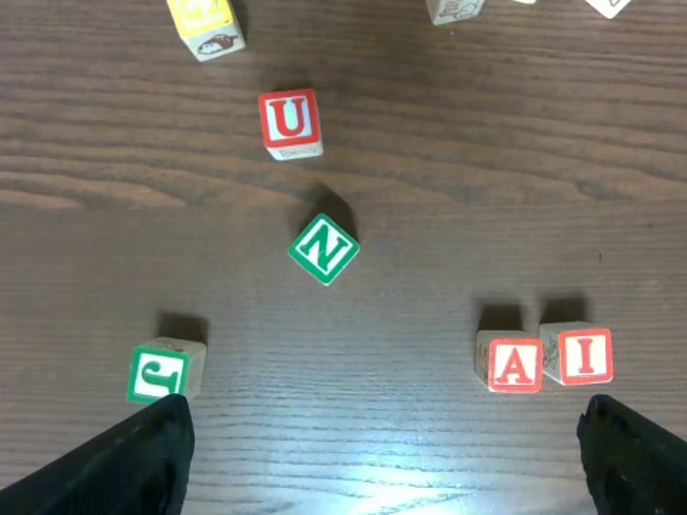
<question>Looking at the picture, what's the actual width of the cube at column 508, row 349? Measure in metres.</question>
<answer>0.037 metres</answer>
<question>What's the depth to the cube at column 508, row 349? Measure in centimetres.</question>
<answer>25.5 centimetres</answer>
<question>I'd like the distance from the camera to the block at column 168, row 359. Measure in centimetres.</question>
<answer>24.7 centimetres</answer>
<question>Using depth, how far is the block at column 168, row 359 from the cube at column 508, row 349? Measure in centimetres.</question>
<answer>18.4 centimetres</answer>
